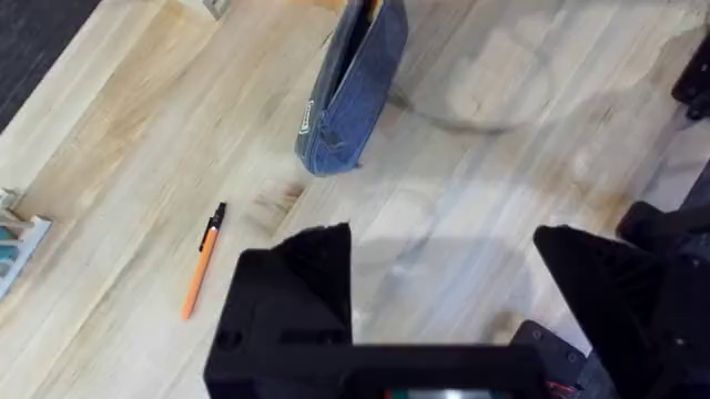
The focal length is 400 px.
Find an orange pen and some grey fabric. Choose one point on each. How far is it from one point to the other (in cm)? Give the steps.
Orange pen: pixel (208, 243), depth ≈ 48.6 cm
Grey fabric: pixel (348, 98), depth ≈ 40.9 cm
Offset in the image plane ≈ 23.0 cm
Depth offset = 48.6 − 40.9 = 7.7 cm
Straight-line distance = √(offset in the image plane² + depth offset²) = √(23.0² + 7.7²) = 24.3 cm
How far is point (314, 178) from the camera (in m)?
0.490
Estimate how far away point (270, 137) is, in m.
0.505
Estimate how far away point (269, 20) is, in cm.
53.1
